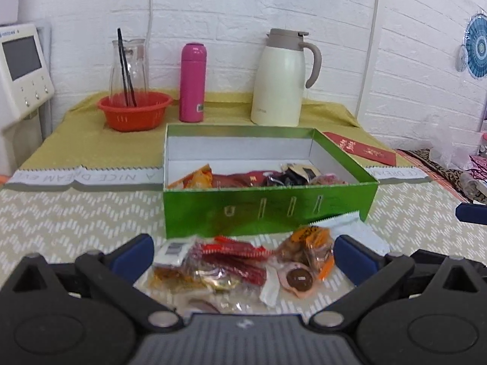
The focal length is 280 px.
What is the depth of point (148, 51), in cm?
67.1
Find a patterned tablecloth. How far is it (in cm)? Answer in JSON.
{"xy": [50, 220], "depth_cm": 30.2}
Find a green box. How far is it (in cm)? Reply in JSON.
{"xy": [269, 208], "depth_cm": 32.4}
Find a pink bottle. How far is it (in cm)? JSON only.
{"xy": [193, 82], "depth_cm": 65.4}
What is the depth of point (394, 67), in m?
0.84
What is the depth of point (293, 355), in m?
0.05
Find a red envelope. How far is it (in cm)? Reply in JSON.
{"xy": [360, 148], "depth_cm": 66.0}
